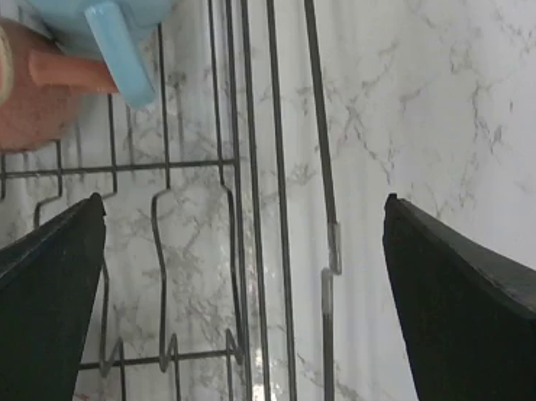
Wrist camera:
Looking at this shot, are the fingertips on the right side of the dish rack seen at [196, 278]? (Y/N) Y
i'm wondering: would 110mm forward take the fingertips past the dish rack seen at [196, 278]? (Y/N) Y
